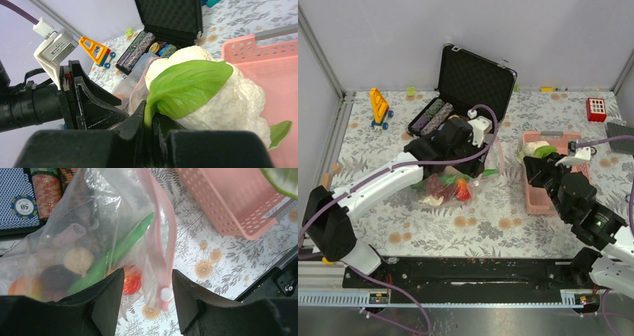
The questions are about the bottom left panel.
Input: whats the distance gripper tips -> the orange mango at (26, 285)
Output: approx 25.6 centimeters
